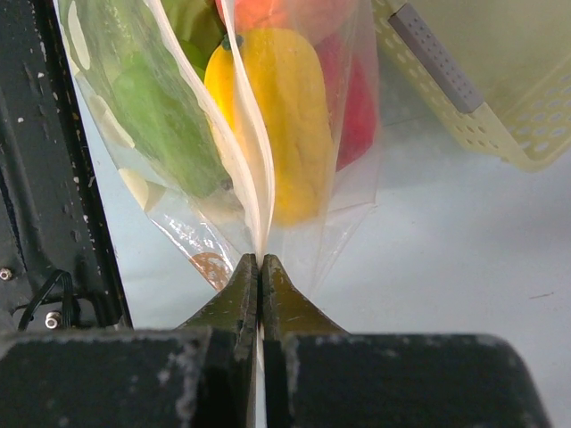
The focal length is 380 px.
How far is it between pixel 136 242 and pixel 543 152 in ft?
1.035

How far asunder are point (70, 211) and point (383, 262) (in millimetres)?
276

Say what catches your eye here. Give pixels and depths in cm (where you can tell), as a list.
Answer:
- red pepper (359, 107)
- yellow banana (287, 116): 14.4 cm

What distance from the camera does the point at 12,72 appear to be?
282 millimetres

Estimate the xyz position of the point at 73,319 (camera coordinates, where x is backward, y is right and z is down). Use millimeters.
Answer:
(-322, -185, 92)

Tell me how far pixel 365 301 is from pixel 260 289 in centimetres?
27.4

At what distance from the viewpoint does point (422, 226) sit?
0.354m

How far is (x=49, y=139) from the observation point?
29.5 centimetres

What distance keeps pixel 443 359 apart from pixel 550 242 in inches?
16.31

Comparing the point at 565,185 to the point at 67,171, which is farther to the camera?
the point at 565,185

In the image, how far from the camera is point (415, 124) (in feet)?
1.099

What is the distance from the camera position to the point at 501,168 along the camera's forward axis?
35.3cm

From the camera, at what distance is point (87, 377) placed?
0.102ft

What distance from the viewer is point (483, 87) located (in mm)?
335

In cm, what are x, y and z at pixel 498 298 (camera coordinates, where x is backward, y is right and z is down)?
(-37.9, 20.4, 8.1)

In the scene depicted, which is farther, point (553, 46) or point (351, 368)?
point (553, 46)

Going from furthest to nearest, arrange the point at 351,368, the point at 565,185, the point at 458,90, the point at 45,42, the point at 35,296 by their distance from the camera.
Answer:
the point at 565,185, the point at 35,296, the point at 45,42, the point at 458,90, the point at 351,368

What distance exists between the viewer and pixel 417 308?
0.370 meters
